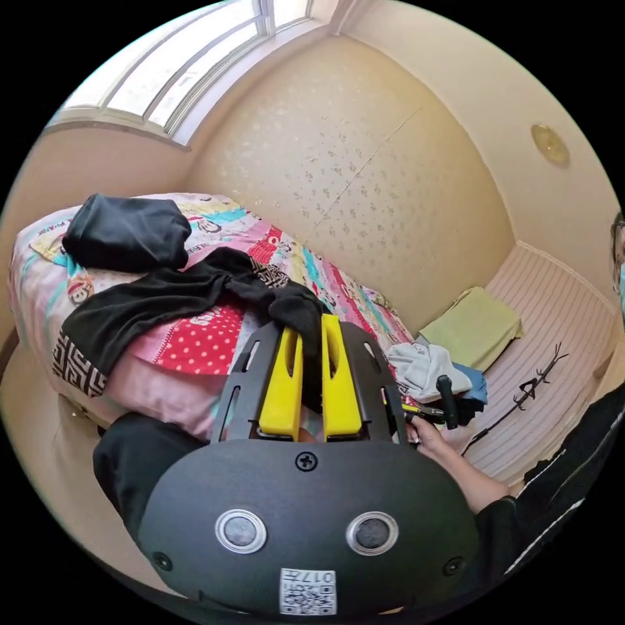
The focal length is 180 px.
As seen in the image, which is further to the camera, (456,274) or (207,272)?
(456,274)

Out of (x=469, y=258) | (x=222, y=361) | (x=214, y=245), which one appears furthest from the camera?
(x=469, y=258)

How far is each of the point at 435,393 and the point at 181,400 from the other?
71.7cm

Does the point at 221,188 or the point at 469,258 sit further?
the point at 469,258

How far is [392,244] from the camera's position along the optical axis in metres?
1.578

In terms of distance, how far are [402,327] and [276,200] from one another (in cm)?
154.3

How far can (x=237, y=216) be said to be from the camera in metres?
1.059

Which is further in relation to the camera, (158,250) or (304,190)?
(304,190)

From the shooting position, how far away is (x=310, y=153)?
1125 millimetres

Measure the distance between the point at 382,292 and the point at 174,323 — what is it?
6.107 feet

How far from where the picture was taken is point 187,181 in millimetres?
1106

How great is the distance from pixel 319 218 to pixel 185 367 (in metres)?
1.536

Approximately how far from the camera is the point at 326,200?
135.1 cm

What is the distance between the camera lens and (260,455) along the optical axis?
4.7 cm

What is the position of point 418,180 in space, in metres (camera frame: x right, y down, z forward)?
(0.964, -1.268, 1.238)

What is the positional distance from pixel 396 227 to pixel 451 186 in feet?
2.676

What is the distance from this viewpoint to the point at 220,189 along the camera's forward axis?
3.968ft

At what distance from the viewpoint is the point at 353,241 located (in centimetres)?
155.4

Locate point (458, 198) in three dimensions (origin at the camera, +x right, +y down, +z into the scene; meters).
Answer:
(1.496, -1.245, 1.293)

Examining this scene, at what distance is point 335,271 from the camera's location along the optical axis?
1529 mm

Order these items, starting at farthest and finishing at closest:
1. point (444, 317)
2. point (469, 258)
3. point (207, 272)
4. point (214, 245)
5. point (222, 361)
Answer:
point (444, 317)
point (469, 258)
point (214, 245)
point (207, 272)
point (222, 361)

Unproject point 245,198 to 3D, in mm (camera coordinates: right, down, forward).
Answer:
(-577, -1005, 1288)

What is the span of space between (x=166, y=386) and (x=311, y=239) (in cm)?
155.5
